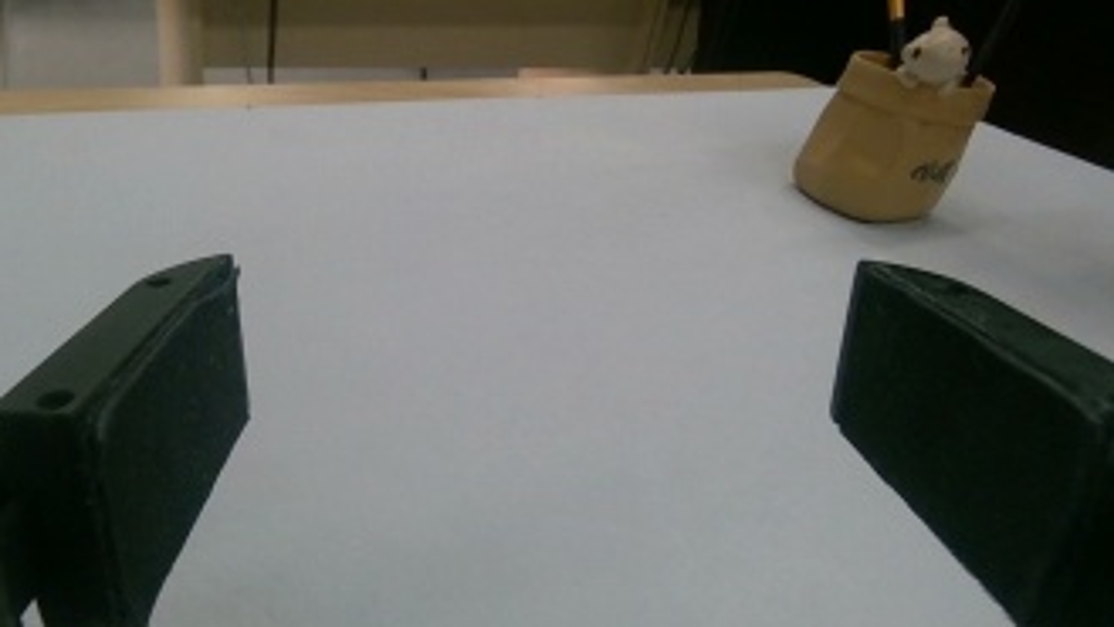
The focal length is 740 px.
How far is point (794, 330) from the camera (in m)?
0.292
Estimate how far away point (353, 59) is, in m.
1.655
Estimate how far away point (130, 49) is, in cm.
259.6
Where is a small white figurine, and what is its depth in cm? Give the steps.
Position in the image: (939, 52)
Endpoints: (928, 84), (945, 18)
Size in pixels = √((945 − 928)² + (84 − 18)²) = 68 px
Real size ≈ 3.2 cm
Depth = focal length × real size ÷ size in pixels = 740 × 3.2 ÷ 68 = 34.8 cm
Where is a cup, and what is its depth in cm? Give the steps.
Position in the image: (878, 160)
Endpoints: (852, 215), (917, 84)
Size in pixels = √((917 − 852)² + (215 − 84)²) = 146 px
Real size ≈ 7.1 cm
Depth = focal length × real size ÷ size in pixels = 740 × 7.1 ÷ 146 = 36.0 cm
